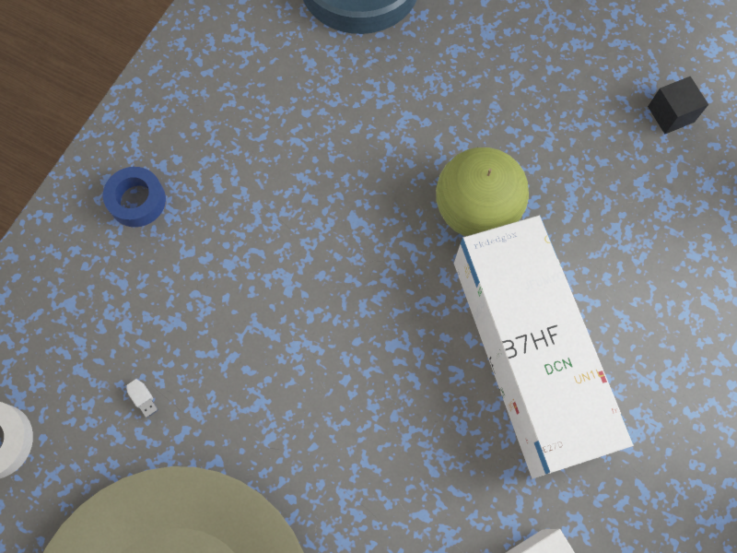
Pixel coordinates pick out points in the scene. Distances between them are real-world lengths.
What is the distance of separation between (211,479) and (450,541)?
207 mm

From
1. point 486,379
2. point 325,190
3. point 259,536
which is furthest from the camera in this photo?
point 325,190

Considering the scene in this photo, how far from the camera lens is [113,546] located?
654 mm

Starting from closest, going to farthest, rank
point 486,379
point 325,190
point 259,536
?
point 259,536
point 486,379
point 325,190

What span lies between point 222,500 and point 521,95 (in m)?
0.484

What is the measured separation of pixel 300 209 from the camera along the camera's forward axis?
29.82 inches

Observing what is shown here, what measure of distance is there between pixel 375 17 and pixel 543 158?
220 millimetres

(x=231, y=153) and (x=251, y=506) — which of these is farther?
(x=231, y=153)

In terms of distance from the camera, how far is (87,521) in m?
0.650

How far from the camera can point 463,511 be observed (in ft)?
2.202

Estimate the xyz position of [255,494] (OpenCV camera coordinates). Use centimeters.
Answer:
(-9.4, 18.1, 65.4)

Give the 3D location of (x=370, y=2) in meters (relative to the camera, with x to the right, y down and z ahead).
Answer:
(0.002, -0.275, 0.791)

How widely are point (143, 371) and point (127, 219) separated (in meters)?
0.143

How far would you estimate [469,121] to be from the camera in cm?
78.9

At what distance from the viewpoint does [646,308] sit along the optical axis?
0.729 meters

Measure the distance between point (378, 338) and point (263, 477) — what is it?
159mm

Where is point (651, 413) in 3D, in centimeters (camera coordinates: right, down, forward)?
(25.1, 12.1, 69.8)

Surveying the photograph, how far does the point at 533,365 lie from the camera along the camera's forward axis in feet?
2.105

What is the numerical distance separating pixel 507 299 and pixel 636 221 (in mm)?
185

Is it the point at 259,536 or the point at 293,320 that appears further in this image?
the point at 293,320

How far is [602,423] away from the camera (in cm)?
62.7

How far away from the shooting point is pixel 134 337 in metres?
0.717

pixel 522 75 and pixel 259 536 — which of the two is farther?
pixel 522 75
